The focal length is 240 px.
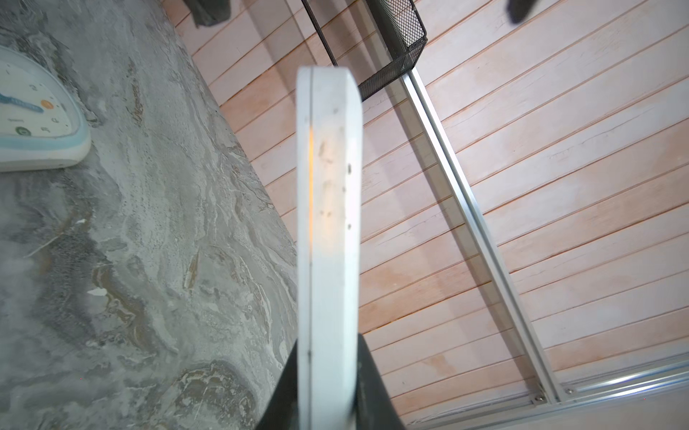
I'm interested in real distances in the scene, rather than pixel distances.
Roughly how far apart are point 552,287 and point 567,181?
21.8 centimetres

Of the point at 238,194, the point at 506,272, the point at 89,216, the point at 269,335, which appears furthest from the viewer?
the point at 506,272

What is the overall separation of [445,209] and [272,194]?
402 millimetres

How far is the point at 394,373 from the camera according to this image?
0.626 m

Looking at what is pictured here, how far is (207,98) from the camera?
507 millimetres

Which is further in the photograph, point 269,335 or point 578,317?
point 578,317

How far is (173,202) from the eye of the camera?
313 mm

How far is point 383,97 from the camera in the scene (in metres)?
0.514

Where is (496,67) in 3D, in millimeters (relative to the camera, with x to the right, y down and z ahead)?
(335, -265, 475)

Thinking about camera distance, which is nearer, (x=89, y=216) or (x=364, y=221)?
(x=89, y=216)

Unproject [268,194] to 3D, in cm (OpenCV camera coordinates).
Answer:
(-14.3, -3.5, 58.8)

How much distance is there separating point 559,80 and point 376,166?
14.68 inches

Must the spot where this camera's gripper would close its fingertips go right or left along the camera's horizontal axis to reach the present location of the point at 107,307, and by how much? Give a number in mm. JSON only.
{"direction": "left", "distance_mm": 186}

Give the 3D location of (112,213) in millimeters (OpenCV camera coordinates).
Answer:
(-215, 3, 241)

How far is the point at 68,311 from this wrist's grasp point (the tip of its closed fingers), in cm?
21.5

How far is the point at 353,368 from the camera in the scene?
0.060 m

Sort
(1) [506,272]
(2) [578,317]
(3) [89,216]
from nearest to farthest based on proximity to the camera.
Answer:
(3) [89,216]
(1) [506,272]
(2) [578,317]

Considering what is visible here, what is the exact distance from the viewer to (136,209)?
265 mm

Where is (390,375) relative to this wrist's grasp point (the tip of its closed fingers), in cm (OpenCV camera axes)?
(16.5, 35.5, 53.4)

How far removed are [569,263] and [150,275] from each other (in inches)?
29.47

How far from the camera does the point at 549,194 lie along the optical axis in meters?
0.498

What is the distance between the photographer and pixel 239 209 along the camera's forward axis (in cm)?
43.5

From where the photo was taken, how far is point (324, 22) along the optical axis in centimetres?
50.4

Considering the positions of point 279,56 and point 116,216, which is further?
point 279,56

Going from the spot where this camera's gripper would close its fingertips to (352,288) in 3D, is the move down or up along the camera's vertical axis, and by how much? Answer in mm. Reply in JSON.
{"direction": "up", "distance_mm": 33}

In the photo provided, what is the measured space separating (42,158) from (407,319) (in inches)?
25.82

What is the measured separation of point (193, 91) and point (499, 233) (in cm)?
69.3
